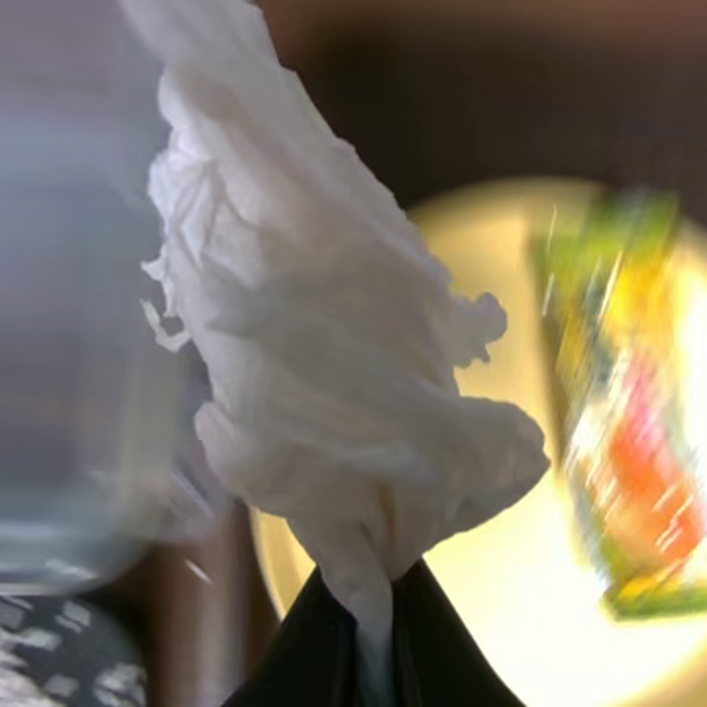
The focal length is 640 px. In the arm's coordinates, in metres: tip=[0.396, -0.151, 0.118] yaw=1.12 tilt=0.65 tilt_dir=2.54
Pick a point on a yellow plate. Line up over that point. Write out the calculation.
Yellow plate: pixel (570, 658)
Going straight down, the gripper lands at: (358, 579)
Error right in the picture ≈ 0.083 m
Error up in the picture ≈ -0.044 m
Picture right, in the arm's axes = (cos(yaw), sin(yaw)) = (cos(1.12), sin(1.12)) = (0.436, 0.900)
Picture up, in the arm's axes = (-sin(yaw), cos(yaw)) = (-0.900, 0.436)
Move = error right · picture right + error up · picture up = 0.083 · (0.436, 0.900) + (-0.044) · (-0.900, 0.436) = (0.076, 0.056) m
Goal = tip + move = (0.396, -0.151) + (0.076, 0.056) = (0.472, -0.095) m
Distance to move = √(0.076² + 0.056²) = 0.094 m
Already lined up (within 0.02 m)? 0.094 ≥ 0.02, so no
